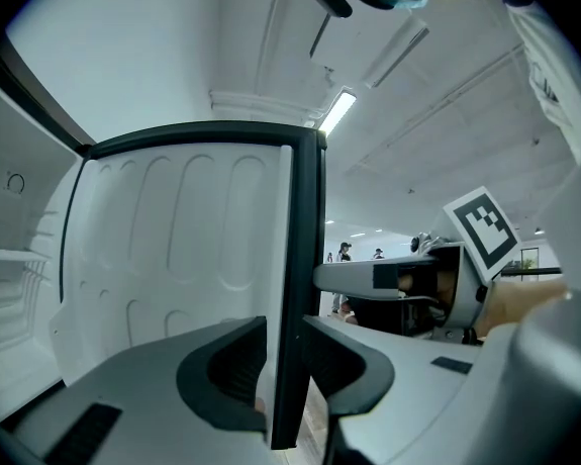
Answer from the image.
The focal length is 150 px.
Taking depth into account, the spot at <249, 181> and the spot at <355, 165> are 362.7 cm apart.
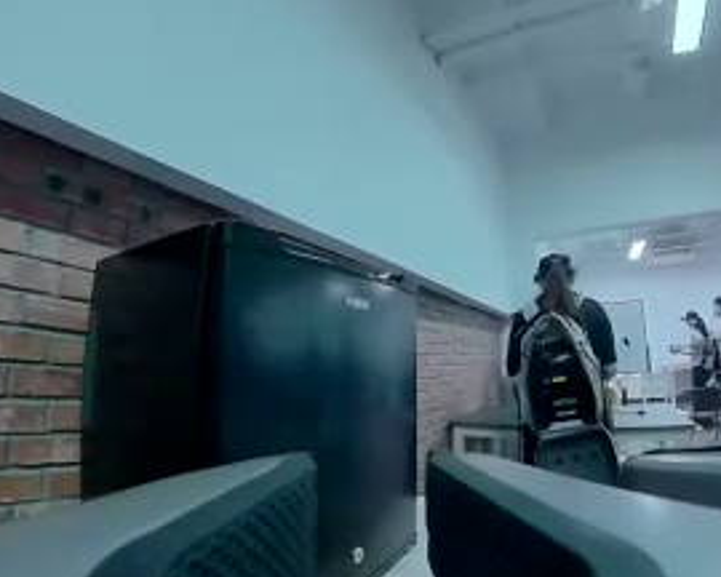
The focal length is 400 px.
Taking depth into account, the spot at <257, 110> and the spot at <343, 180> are 37.4 cm apart.
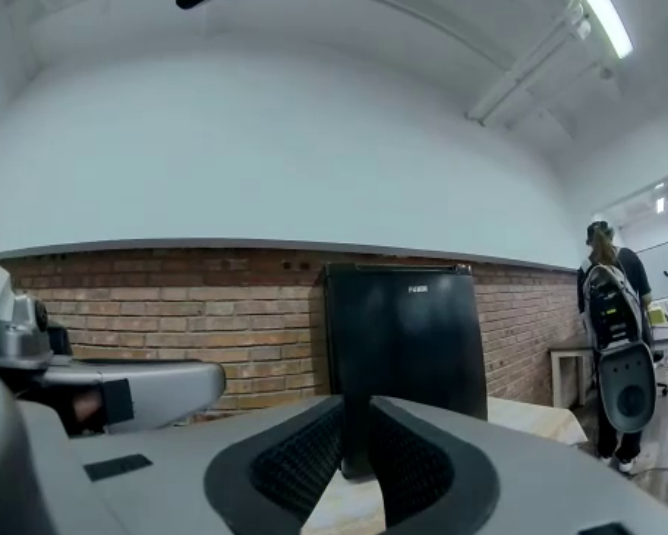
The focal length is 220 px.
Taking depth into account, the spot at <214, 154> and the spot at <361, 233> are 70.3 cm apart.
